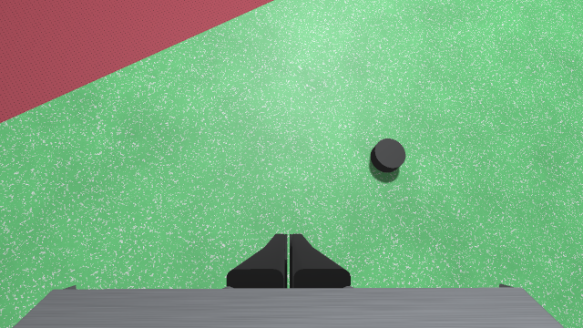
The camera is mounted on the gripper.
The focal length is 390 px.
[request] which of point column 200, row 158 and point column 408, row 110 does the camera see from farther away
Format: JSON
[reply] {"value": "point column 408, row 110"}
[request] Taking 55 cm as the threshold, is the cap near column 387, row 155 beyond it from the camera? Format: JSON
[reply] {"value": false}
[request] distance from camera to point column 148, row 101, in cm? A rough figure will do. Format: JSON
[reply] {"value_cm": 37}
